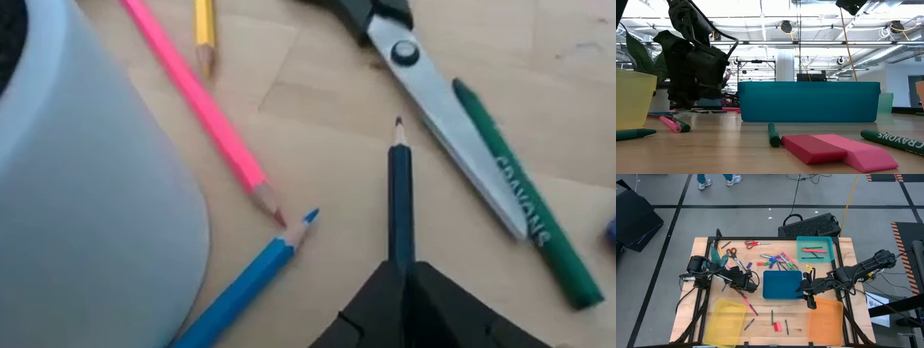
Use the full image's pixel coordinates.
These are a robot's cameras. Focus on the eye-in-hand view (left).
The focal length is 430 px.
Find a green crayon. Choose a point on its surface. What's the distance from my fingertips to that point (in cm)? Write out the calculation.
Where the fingertips would meet: at (407, 284), depth ≈ 11.0 cm
Green crayon: at (531, 211), depth ≈ 13.1 cm
Ahead = object depth - fingertip depth = 13.1 - 11.0 = 2.1 cm
Right of the fingertips ≈ 4.0 cm
Down from the fingertips ≈ -1.8 cm
Straight-line distance = √(ahead² + right² + down²) = √(2.1² + 4.0² + (-1.8)²) = 4.9 cm
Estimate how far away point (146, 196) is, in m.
0.096
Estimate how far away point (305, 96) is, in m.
0.155
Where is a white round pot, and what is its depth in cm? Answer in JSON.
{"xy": [47, 205], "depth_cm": 6.9}
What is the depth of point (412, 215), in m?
0.131
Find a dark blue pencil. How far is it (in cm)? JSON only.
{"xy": [401, 193], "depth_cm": 13.2}
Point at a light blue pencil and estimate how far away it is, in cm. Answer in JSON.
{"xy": [238, 291], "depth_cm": 12.2}
